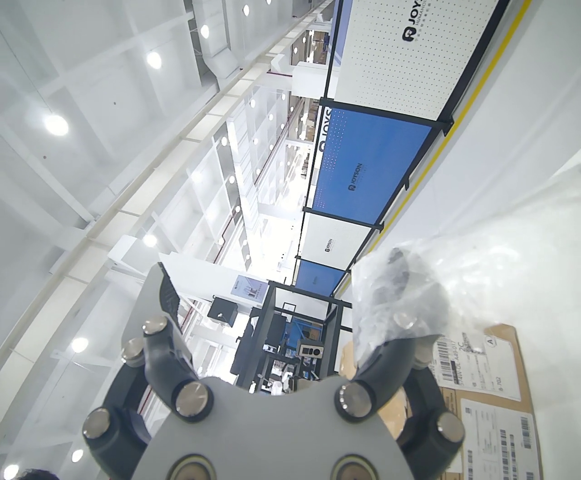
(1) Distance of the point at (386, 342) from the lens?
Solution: 0.070m
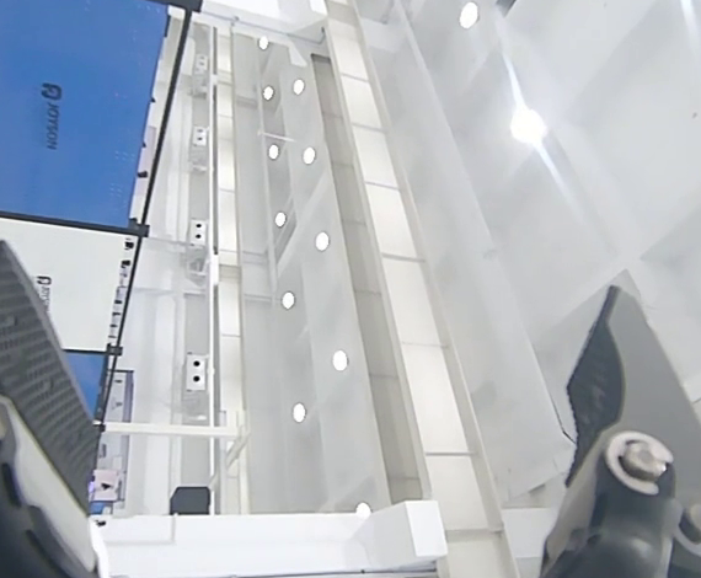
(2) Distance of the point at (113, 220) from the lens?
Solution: 3.146m
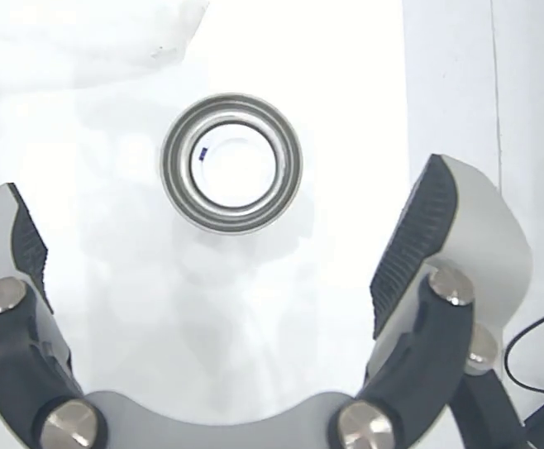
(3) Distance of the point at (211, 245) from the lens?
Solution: 0.223m
